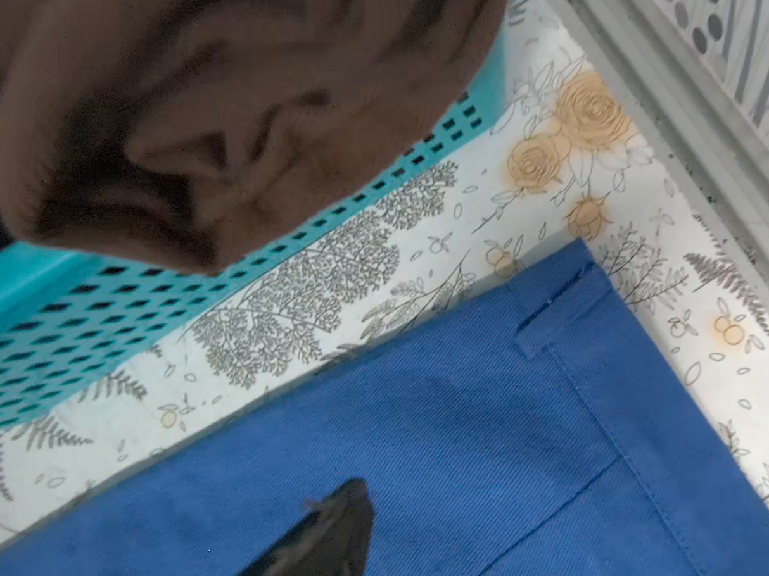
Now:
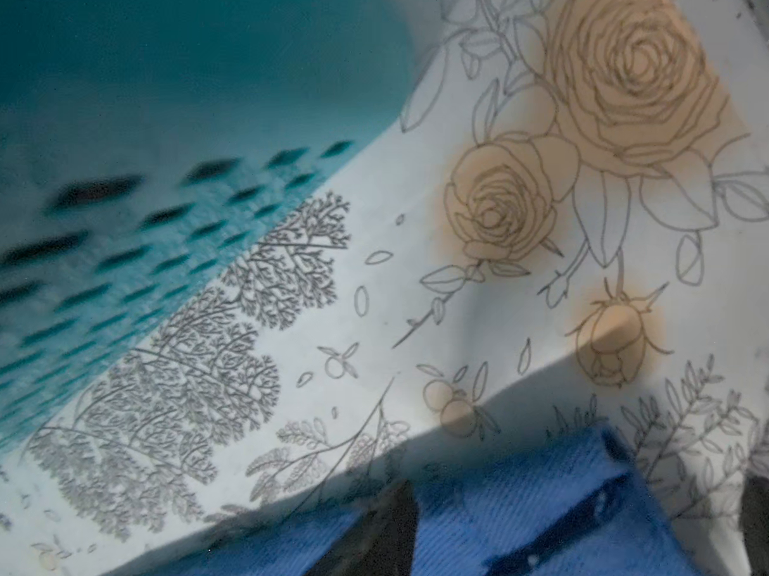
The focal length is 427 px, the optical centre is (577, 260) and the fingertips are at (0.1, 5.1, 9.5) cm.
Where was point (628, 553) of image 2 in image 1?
[595, 293]
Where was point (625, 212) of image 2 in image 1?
[591, 164]
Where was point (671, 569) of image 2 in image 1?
[618, 306]
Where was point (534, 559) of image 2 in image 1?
[548, 301]
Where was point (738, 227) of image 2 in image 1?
[638, 167]
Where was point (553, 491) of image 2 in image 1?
[559, 267]
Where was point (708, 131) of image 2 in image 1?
[624, 132]
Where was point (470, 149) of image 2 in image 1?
[521, 141]
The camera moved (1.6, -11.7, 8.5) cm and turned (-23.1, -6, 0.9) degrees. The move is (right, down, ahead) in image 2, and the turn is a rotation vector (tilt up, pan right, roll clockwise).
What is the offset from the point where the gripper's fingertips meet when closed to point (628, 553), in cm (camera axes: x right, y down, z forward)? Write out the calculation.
Same point in image 1: (595, 293)
Lens distortion: small
Corrected for the turn = (595, 293) rotated by (23.1, 6, -0.9) degrees = (642, 114)
Disparity in y = 114 - 553 = -439 px
Pixels from centre = 114 - 260 = -146 px
Depth = (focal length · move down - pixels from centre · move ahead) / disparity = (427 · (-11.7) - (-146) · 8.5) / (-439) = (-4995.9 - (-1241)) / (-439) = -3754.9 / (-439) = 8.6 cm
Right of the camera ≈ 1.0 cm
Down from the camera ≈ 5.5 cm
From the fingertips = (right, down, depth) - fingertips = (1.0, 5.5, 8.6) - (0.1, 5.1, 9.5) = (0.9, 0.4, -0.9) cm
Between the fingers? yes
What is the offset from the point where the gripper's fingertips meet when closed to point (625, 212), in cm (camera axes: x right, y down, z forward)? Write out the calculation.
Same point in image 1: (591, 164)
Lens distortion: small
Corrected for the turn = (591, 164) rotated by (23.1, 6, -0.9) degrees = (641, -51)
Disparity in y = -51 - 212 = -263 px
Pixels from centre = -51 - 260 = -311 px
Depth = (focal length · move down - pixels from centre · move ahead) / disparity = (427 · (-11.7) - (-311) · 8.5) / (-263) = (-4995.9 - (-2643.5)) / (-263) = -2352.4 / (-263) = 8.9 cm
Right of the camera = (x - centre x) · depth / focal length = (625 - 577) · 8.9 / 427 = 1.0 cm
Down from the camera = (y - centre y) · depth / focal length = (212 - 260) · 8.9 / 427 = -1.0 cm
From the fingertips = (right, down, depth) - fingertips = (1.0, -1.0, 8.9) - (0.1, 5.1, 9.5) = (0.9, -6.1, -0.6) cm
Between the fingers? no
